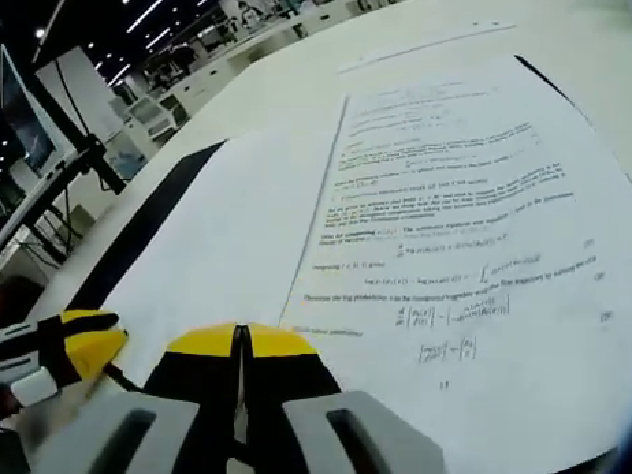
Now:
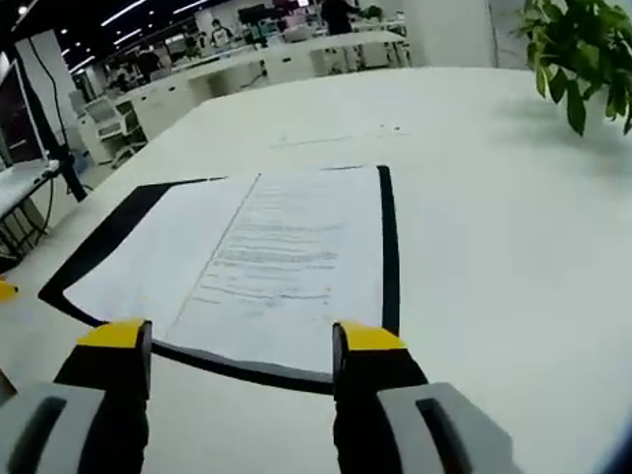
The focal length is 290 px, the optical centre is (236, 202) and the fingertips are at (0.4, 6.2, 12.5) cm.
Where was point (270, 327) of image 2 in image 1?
[509, 367]
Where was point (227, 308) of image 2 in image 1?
[383, 340]
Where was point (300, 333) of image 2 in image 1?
[592, 363]
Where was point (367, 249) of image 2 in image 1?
[592, 153]
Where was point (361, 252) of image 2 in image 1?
[589, 159]
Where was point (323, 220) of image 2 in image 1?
[491, 125]
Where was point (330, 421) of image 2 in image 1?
out of view
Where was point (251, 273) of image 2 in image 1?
[409, 246]
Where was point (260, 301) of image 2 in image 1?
[455, 306]
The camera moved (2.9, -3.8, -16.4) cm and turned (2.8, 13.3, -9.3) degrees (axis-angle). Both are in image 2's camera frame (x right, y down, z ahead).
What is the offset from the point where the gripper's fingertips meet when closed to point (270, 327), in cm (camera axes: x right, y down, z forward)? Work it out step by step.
Same point in image 1: (509, 367)
Lens distortion: too large to triangulate
Depth: about 22.2 cm
Right of the camera: about 2.8 cm
Down from the camera: about 10.3 cm
From the fingertips = (right, down, depth) - fingertips = (2.8, 10.3, 22.2) - (0.4, 6.2, 12.5) = (2.4, 4.1, 9.7) cm
Would closing now pinch that exact spot? no
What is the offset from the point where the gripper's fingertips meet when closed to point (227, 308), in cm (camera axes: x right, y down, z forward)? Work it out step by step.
Same point in image 1: (383, 340)
Lens distortion: too large to triangulate
Depth: about 25.4 cm
Right of the camera: about -0.8 cm
Down from the camera: about 9.8 cm
From the fingertips = (right, down, depth) - fingertips = (-0.8, 9.8, 25.4) - (0.4, 6.2, 12.5) = (-1.2, 3.6, 12.9) cm
Would closing now pinch that exact spot? no
